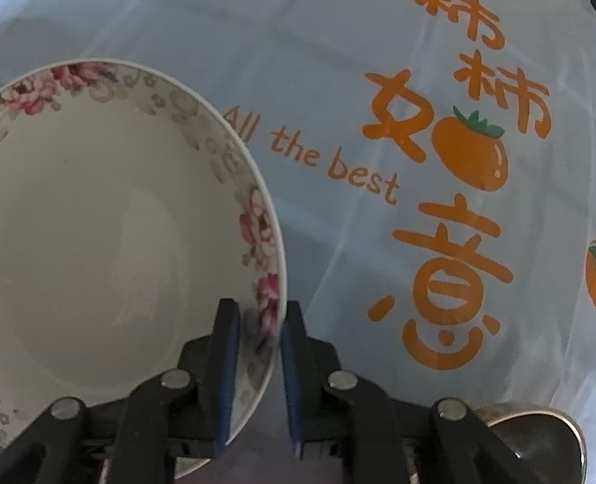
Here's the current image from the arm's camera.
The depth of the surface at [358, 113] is 19.1 centimeters.
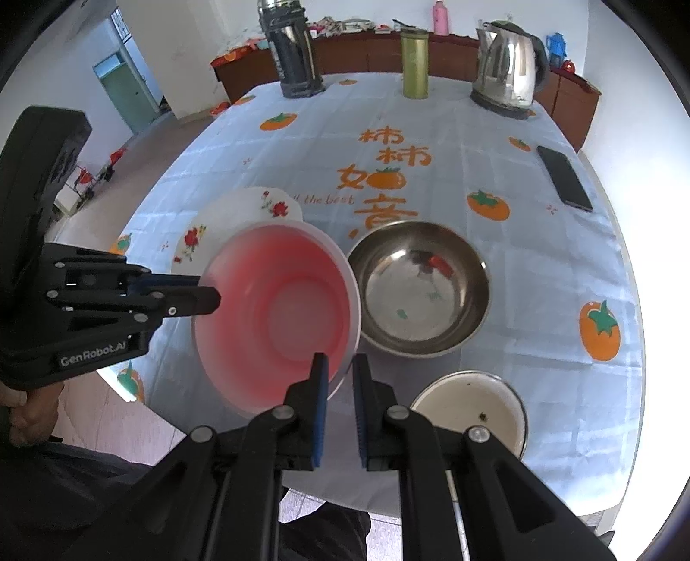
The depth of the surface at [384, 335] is 21.8 centimeters.
